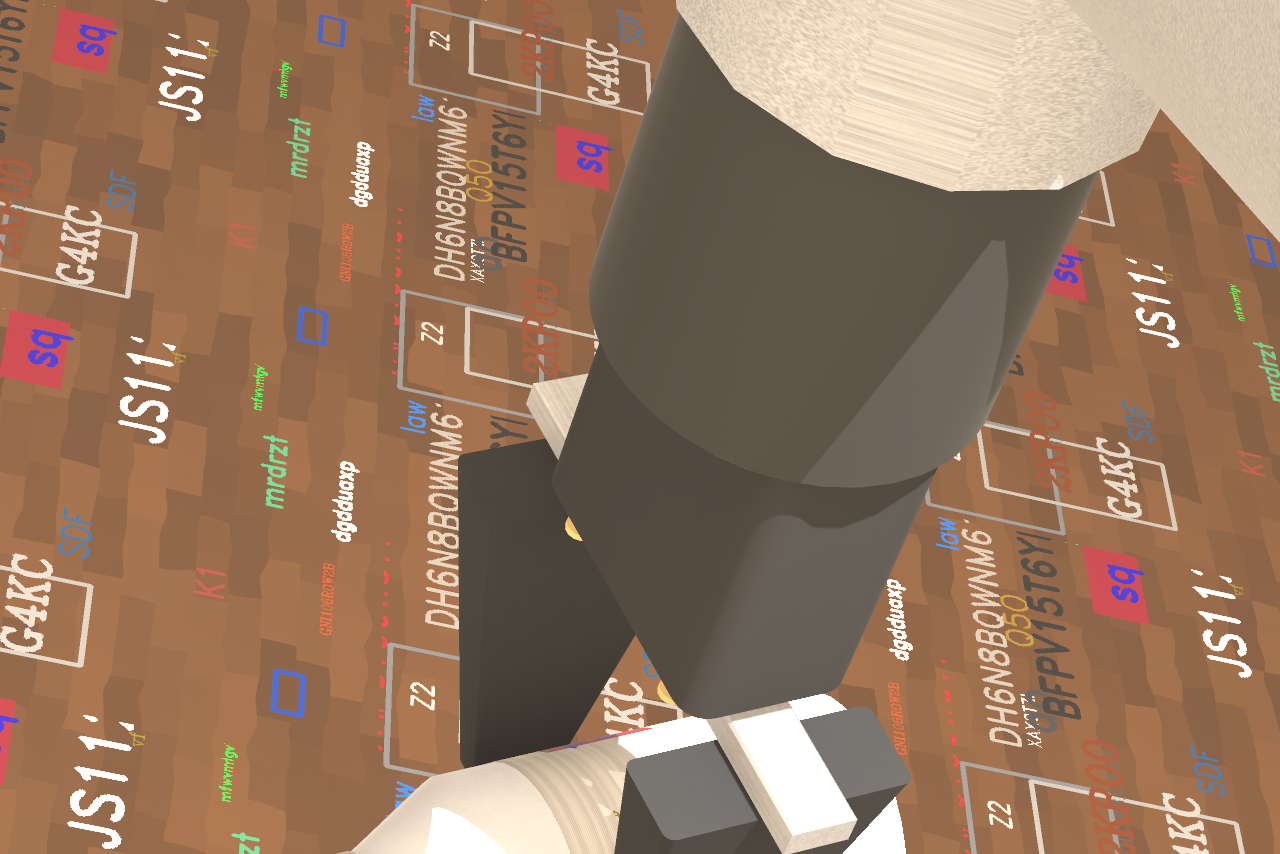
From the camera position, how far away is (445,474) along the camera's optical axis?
259.2cm

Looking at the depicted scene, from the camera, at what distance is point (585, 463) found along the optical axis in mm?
628

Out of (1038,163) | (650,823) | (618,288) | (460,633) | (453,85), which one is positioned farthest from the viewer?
(453,85)

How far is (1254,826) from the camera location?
2.552 meters

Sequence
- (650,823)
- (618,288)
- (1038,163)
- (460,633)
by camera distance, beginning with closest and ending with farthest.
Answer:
(1038,163)
(618,288)
(650,823)
(460,633)

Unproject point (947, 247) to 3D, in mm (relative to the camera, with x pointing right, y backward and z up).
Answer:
(41, -541, 24)

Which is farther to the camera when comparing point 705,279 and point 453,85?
point 453,85

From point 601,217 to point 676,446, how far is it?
2.279 m

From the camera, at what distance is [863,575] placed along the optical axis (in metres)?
0.603

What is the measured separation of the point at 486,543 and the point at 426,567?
1867 millimetres

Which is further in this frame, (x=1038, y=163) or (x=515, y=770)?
(x=515, y=770)

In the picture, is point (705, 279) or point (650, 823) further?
point (650, 823)

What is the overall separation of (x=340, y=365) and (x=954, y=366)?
210.1cm

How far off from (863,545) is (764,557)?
0.017m

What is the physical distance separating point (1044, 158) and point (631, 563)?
0.121m

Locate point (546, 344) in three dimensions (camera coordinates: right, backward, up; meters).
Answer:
(-0.063, -2.735, 0.055)

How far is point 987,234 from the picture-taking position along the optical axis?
542 mm

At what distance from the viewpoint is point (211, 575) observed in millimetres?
2448

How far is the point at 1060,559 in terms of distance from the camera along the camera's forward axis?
2715 millimetres

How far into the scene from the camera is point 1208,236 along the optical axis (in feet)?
10.166

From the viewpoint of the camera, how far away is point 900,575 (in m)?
2.649

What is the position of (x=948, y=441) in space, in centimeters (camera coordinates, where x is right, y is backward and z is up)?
(4.4, -57.9, -0.2)

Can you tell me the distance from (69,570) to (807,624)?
184.4cm
